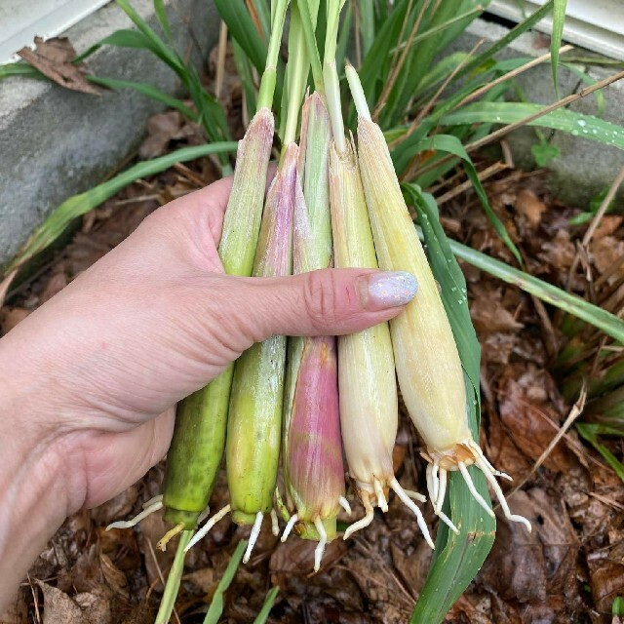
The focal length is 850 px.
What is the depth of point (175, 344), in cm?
26.6
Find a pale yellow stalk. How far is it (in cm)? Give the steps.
Location: (421, 324)
Opposite edges: (351, 70), (487, 511)
Span in pixels = sqrt((487 - 351)^2 + (511 - 70)^2) = 461 px
Actual span: about 14.9 cm
Distance = focal length * actual span / span in pixels = 850 * 14.9 / 461 = 27.5 cm
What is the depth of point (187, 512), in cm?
27.8
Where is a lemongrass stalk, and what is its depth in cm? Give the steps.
Location: (314, 359)
Opposite edges: (314, 94), (314, 565)
Span in pixels = 565 - 94 = 471 px
Actual span: about 15.4 cm
Distance = focal length * actual span / span in pixels = 850 * 15.4 / 471 = 27.8 cm
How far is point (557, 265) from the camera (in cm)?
39.2
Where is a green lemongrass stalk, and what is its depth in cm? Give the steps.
Location: (364, 347)
Opposite edges: (332, 62), (371, 519)
Span in pixels = sqrt((371 - 332)^2 + (519 - 62)^2) = 459 px
Actual span: about 14.9 cm
Distance = focal length * actual span / span in pixels = 850 * 14.9 / 459 = 27.6 cm
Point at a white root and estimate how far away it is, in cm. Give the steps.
Location: (501, 495)
Opposite edges: (477, 458), (529, 532)
Span in pixels = sqrt((529 - 477)^2 + (532 - 458)^2) = 90 px
Actual span: about 2.8 cm
Distance = focal length * actual span / span in pixels = 850 * 2.8 / 90 = 26.4 cm
